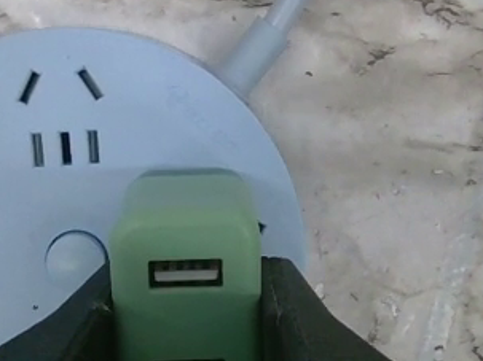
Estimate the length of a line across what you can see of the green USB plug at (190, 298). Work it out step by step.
Actual span ≈ 2.5 cm
Endpoints: (112, 301), (258, 297)
Span in pixels = √((258 − 112)² + (301 − 297)²) = 146 px
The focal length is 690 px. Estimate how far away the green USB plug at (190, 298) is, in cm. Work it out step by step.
Distance = focal length × actual span / span in pixels = 690 × 2.5 / 146 = 11.8 cm
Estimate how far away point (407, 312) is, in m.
0.20
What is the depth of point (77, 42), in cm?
15.3
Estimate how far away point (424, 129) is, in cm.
18.7
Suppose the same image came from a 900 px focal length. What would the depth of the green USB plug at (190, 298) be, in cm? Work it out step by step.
Distance = focal length × actual span / span in pixels = 900 × 2.5 / 146 = 15.4 cm
